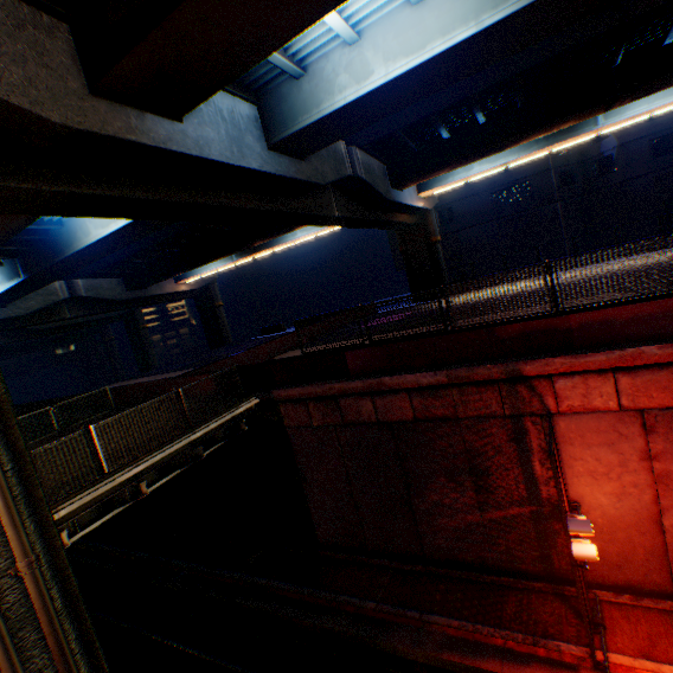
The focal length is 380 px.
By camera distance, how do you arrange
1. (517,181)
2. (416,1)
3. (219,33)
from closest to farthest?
(219,33) → (416,1) → (517,181)

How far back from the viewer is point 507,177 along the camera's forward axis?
36.8 m

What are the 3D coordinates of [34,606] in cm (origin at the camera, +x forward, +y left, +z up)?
(578, 458, -409)

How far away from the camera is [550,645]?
28.7ft

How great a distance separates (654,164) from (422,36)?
3405 centimetres

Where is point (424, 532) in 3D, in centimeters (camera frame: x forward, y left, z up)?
(1176, -272, -605)

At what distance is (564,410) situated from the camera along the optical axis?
9106mm

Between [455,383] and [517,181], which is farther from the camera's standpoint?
[517,181]

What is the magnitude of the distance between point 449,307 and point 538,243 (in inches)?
1283

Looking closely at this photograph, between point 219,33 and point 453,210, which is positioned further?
point 453,210

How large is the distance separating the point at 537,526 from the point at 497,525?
1.02 m

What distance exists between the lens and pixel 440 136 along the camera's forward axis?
19.6m

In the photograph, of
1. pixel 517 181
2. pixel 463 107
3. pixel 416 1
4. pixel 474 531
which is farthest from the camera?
pixel 517 181

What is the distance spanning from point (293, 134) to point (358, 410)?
864cm

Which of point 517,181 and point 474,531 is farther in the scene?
point 517,181

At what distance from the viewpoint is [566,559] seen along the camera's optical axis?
9934mm

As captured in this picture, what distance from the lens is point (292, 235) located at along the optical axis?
31.3 metres

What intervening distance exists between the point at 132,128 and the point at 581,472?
42.0 feet

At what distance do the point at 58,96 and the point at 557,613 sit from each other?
50.7 ft

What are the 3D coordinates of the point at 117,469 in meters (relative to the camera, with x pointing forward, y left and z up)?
(9.14, 5.26, -3.21)

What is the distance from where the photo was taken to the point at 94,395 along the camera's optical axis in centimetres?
1931

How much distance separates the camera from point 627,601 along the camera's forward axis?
9.29m

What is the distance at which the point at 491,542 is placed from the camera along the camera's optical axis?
10.8 meters
